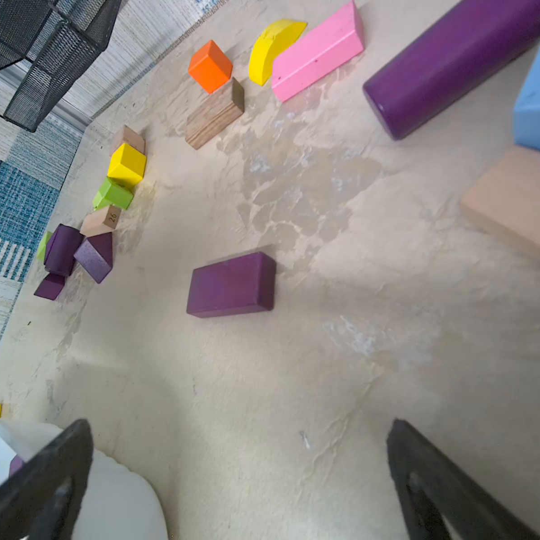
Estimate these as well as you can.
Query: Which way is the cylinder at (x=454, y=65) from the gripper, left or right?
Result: Confirmed: right.
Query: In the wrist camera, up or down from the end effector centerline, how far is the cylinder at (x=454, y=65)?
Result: Go 10.1 centimeters up.
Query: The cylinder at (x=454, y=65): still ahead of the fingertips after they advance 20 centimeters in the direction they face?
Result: No
